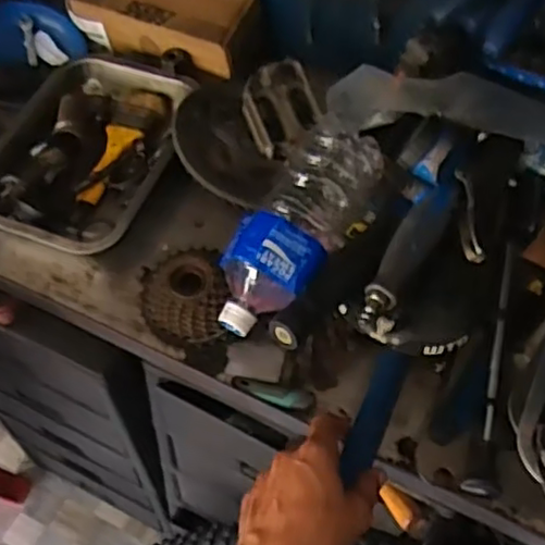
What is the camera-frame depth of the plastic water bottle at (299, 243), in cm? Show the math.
Edge pixels: (371, 137), (225, 330)
Real span across the view ~ 22.3 cm
Span in the image = sqrt((371 - 225)**2 + (330 - 137)**2) = 242 px
Focal length ~ 710 px
Depth = focal length * real span / span in the image = 710 * 22.3 / 242 = 65.4 cm
